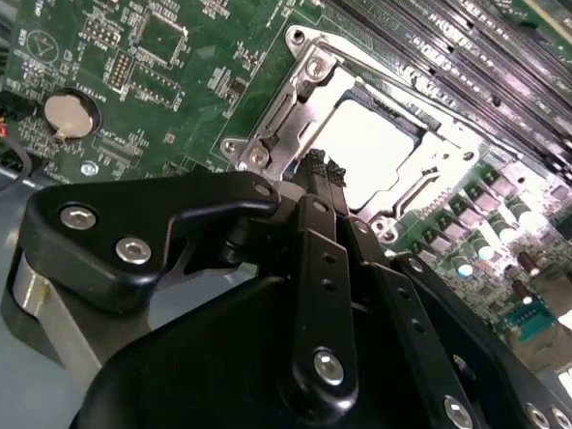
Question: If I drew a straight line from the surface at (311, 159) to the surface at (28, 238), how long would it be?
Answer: Approximately 0.104 m.

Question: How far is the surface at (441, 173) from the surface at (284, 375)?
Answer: 0.142 m

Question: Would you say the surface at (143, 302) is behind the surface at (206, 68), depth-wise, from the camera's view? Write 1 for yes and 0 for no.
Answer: 0

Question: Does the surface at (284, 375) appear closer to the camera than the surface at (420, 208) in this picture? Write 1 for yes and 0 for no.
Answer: 1

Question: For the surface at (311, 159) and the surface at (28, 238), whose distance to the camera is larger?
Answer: The surface at (311, 159), I'd say.

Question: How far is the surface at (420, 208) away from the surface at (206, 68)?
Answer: About 0.121 m, straight-line.

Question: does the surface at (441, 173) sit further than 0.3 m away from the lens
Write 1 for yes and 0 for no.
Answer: 0

